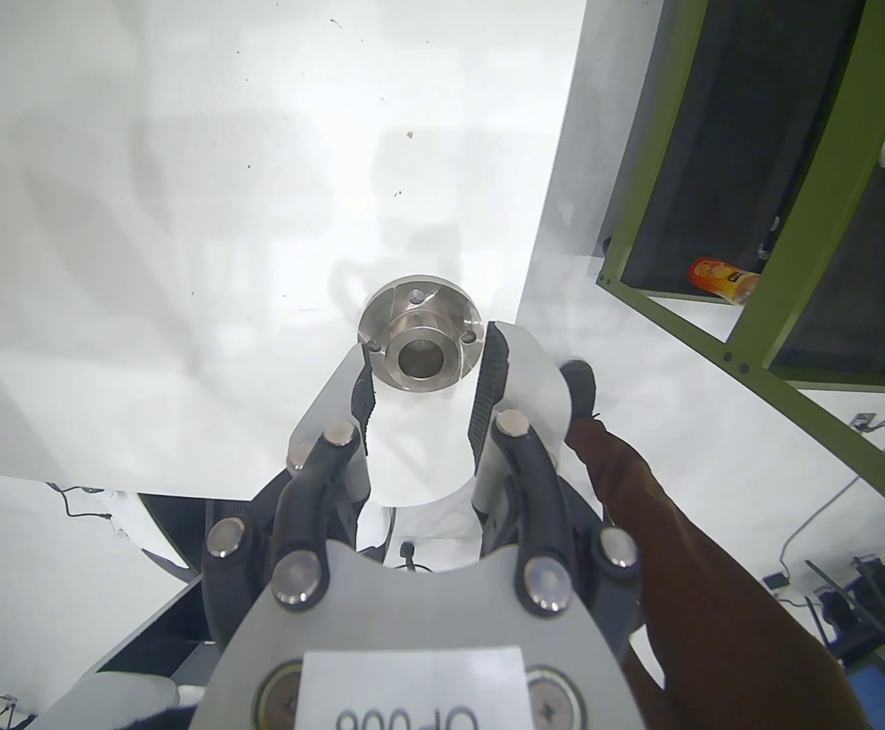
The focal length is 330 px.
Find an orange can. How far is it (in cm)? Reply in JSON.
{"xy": [721, 278], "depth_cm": 58.7}
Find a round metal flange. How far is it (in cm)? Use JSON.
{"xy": [418, 334], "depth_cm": 13.1}
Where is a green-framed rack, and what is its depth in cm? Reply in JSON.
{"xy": [697, 179], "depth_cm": 56.1}
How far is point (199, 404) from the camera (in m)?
0.172
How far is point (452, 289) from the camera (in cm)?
13.5
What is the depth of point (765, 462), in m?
1.148
